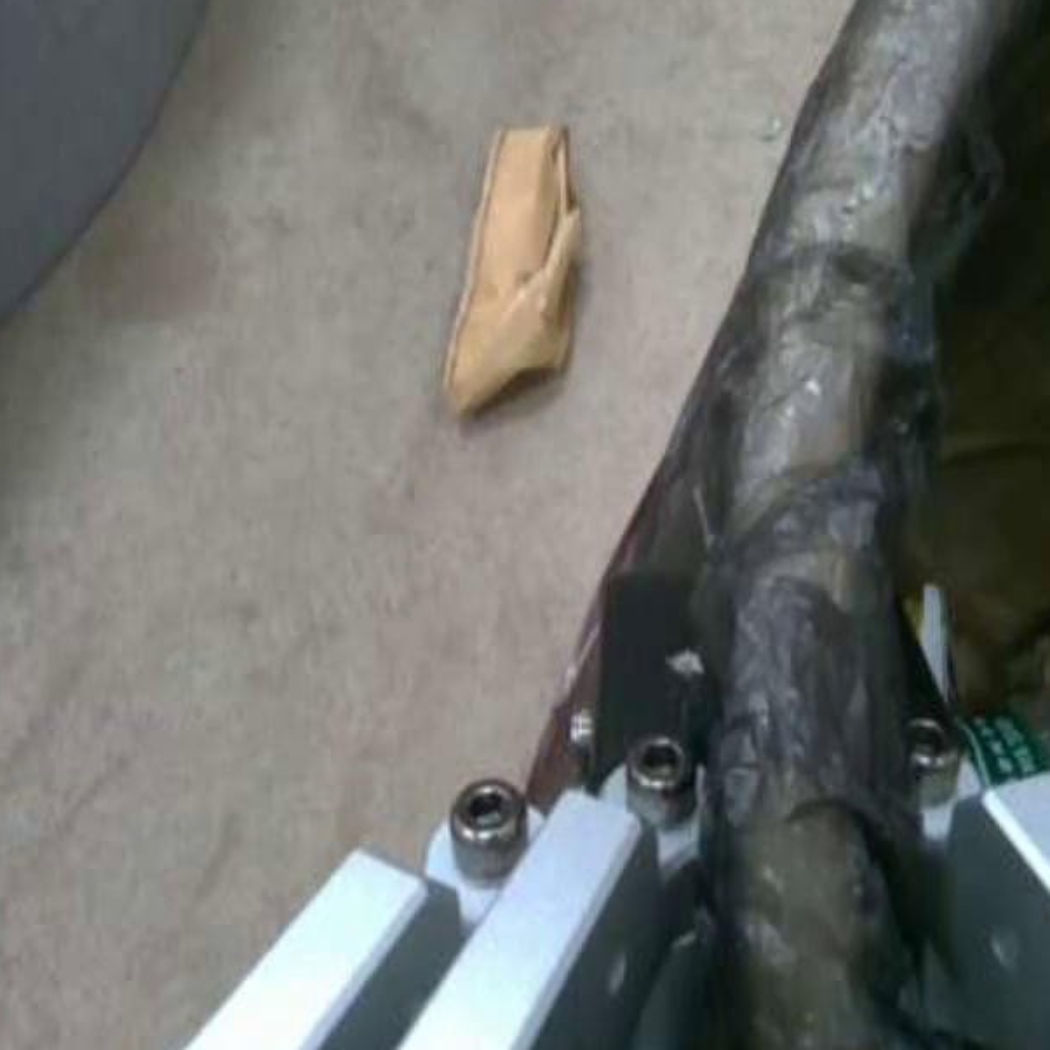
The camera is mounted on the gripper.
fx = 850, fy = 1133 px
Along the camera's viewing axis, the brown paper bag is 0.594 m out.
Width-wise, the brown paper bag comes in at 0.076 m.
